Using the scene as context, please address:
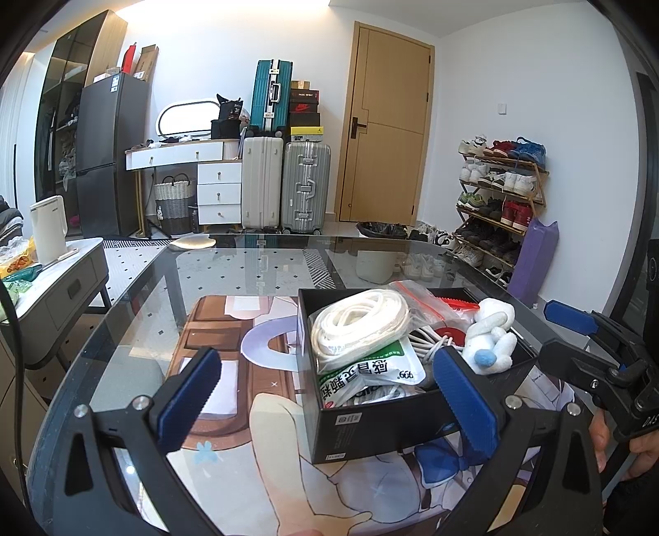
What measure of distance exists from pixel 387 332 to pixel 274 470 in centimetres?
12.1

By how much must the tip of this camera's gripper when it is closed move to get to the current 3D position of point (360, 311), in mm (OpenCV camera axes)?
(23, -8, 49)

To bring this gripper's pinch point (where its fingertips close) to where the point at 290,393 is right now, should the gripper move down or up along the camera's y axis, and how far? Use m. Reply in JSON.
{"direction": "down", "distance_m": 0.063}

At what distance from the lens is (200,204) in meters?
1.70

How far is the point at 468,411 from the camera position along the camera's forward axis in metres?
0.07

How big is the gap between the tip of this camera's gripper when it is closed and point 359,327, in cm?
3.8

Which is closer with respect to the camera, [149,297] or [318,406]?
[318,406]

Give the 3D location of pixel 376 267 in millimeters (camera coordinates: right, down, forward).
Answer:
(92, -13, 476)

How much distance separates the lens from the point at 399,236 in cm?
126.0

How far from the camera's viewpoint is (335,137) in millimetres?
2089

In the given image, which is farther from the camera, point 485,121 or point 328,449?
point 485,121

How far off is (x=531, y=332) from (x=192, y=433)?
1.489ft

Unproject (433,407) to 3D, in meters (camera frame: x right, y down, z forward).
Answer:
(0.060, 0.077, 0.122)

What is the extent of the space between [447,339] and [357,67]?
2.56 metres

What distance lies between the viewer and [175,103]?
1.53m

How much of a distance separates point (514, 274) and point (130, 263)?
2.36 m

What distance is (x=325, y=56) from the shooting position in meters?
1.67

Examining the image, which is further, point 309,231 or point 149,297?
point 309,231

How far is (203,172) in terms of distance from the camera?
5.218 feet

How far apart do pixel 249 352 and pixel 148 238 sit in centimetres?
204.2

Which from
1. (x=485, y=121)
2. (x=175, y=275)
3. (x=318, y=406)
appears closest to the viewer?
(x=318, y=406)

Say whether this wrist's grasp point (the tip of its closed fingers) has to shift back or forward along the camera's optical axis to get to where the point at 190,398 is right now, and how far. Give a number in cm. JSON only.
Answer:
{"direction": "back", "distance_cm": 5.8}

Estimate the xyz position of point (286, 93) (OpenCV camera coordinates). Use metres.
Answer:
(-0.309, -1.324, 1.489)

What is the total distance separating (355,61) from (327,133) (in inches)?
32.58

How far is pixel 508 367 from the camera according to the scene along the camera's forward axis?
0.417ft

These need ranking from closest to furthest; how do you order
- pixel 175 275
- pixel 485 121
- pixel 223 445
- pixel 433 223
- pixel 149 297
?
pixel 223 445 → pixel 149 297 → pixel 175 275 → pixel 485 121 → pixel 433 223

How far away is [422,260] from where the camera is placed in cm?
53.7
